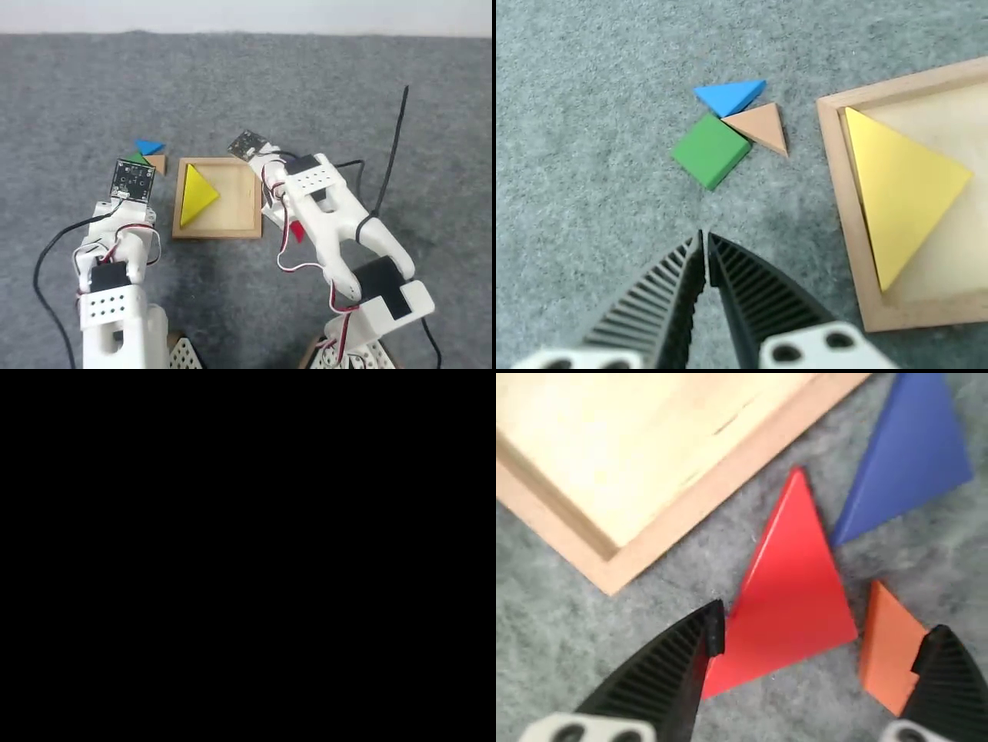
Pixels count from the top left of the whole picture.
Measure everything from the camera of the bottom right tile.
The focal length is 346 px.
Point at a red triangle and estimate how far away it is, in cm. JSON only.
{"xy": [792, 596], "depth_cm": 12.4}
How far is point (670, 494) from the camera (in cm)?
11.6
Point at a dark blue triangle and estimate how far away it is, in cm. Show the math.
Pixel: (911, 458)
Opposite edges: (865, 451), (953, 486)
Size in the image = sqrt((953 - 865)^2 + (486 - 451)^2) = 95 px
Physical size ≈ 3.1 cm
Depth = focal length * physical size / size in the image = 346 * 3.1 / 95 = 11.3 cm
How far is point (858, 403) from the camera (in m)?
0.111
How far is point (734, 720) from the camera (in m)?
0.155
